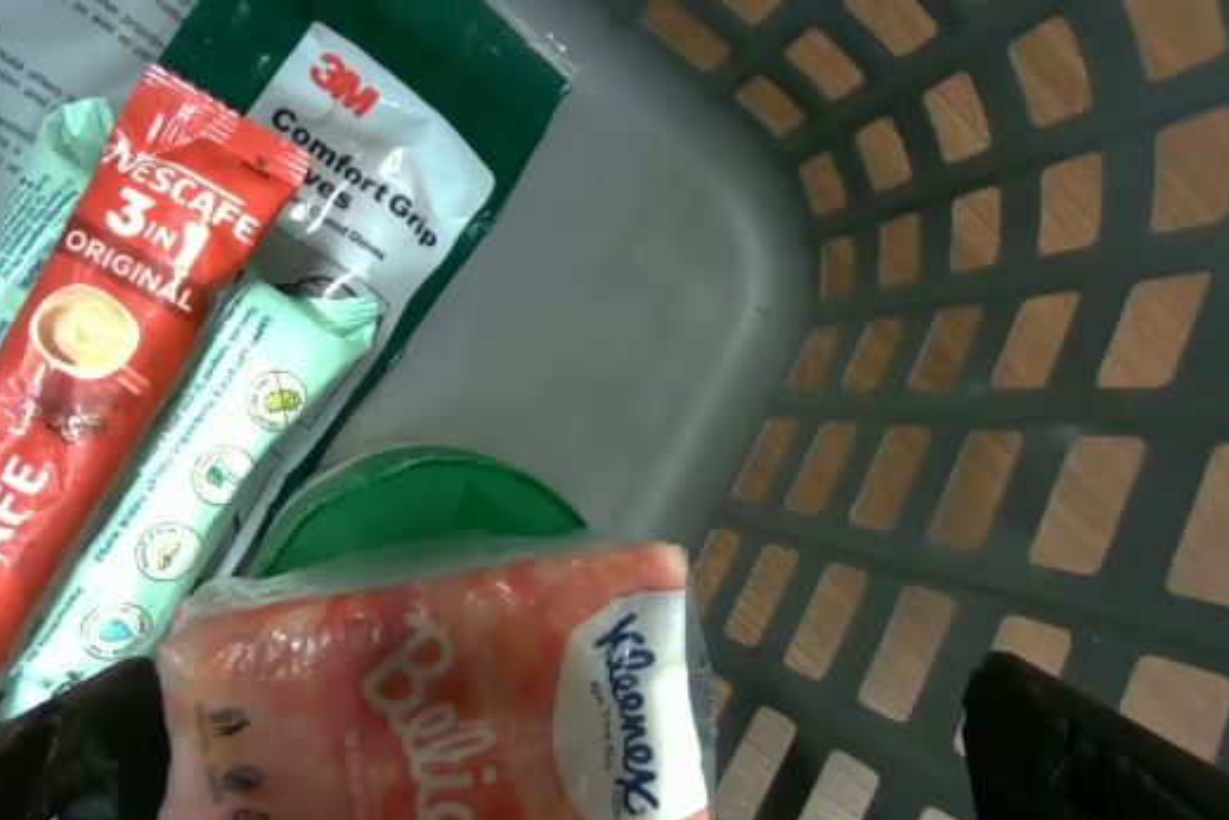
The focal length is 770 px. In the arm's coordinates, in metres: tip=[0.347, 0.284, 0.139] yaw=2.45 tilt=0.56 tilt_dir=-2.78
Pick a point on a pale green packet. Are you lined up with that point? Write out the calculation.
Pale green packet: pixel (291, 341)
Where the gripper would land: (553, 683)
Gap right in the image ≈ -0.038 m
Gap up in the image ≈ 0.053 m
Image right, in the arm's axes = (cos(yaw), sin(yaw)) = (cos(2.45), sin(2.45)) = (-0.770, 0.638)
Image up, in the arm's axes = (-sin(yaw), cos(yaw)) = (-0.638, -0.770)
Move = gap right × image right + gap up × image up = -0.038 × (-0.770, 0.638) + 0.053 × (-0.638, -0.770) = (-0.005, -0.065) m
Target = tip + move = (0.347, 0.284) + (-0.005, -0.065) = (0.342, 0.219) m
Distance to move = √((-0.005)² + (-0.065)²) = 0.065 m
Lined up (within 0.02 m)? 0.065 ≥ 0.02, so no
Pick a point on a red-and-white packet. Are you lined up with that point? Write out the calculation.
Red-and-white packet: pixel (197, 180)
Where the gripper would land: (553, 683)
Gap right in the image ≈ -0.055 m
Gap up in the image ≈ 0.080 m
Image right, in the arm's axes = (cos(yaw), sin(yaw)) = (cos(2.45), sin(2.45)) = (-0.770, 0.638)
Image up, in the arm's axes = (-sin(yaw), cos(yaw)) = (-0.638, -0.770)
Move = gap right × image right + gap up × image up = -0.055 × (-0.770, 0.638) + 0.080 × (-0.638, -0.770) = (-0.009, -0.097) m
Target = tip + move = (0.347, 0.284) + (-0.009, -0.097) = (0.338, 0.187) m
Distance to move = √((-0.009)² + (-0.097)²) = 0.097 m
Lined up (within 0.02 m)? 0.097 ≥ 0.02, so no
